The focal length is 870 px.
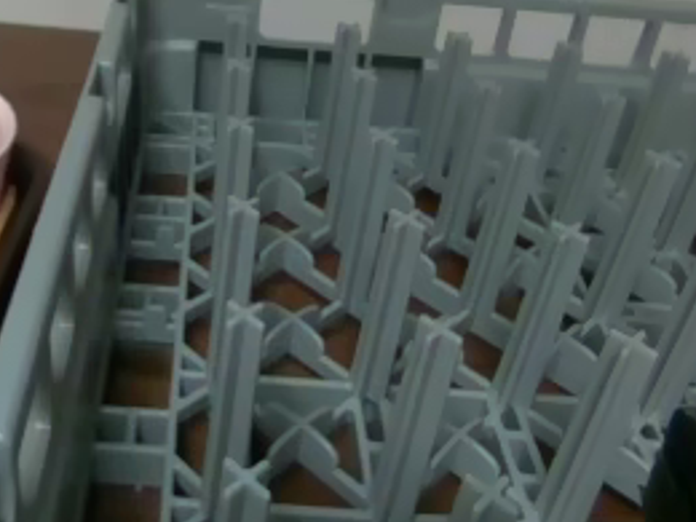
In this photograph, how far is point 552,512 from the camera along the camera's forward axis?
0.946 feet

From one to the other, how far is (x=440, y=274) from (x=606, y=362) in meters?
0.15

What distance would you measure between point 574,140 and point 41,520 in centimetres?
32.8

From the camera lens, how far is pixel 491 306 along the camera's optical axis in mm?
367

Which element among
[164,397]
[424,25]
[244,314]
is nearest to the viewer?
[244,314]

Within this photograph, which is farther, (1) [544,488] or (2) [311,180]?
(2) [311,180]

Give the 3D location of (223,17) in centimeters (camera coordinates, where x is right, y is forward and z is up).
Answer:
(-6.2, 42.1, 12.1)

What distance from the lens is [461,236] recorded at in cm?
41.5

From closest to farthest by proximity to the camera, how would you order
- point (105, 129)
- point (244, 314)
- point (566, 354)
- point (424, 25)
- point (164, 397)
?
point (244, 314)
point (105, 129)
point (164, 397)
point (566, 354)
point (424, 25)

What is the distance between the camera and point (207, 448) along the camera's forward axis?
10.51 inches

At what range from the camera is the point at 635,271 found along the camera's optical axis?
0.36 metres

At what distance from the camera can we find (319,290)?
1.240ft

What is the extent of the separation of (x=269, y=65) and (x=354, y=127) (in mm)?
58

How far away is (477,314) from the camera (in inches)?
14.58

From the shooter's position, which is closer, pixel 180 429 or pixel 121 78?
pixel 180 429

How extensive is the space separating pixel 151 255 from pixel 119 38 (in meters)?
0.10

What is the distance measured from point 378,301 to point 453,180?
0.13 metres

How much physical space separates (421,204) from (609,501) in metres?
0.18

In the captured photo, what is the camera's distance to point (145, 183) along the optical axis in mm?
417

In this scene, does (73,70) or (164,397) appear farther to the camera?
(73,70)

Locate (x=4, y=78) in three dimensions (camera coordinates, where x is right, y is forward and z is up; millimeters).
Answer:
(-210, 500, 111)

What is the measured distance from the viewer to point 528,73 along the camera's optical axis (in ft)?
1.43

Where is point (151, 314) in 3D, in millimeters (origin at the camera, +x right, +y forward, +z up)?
(-77, 335, -21)
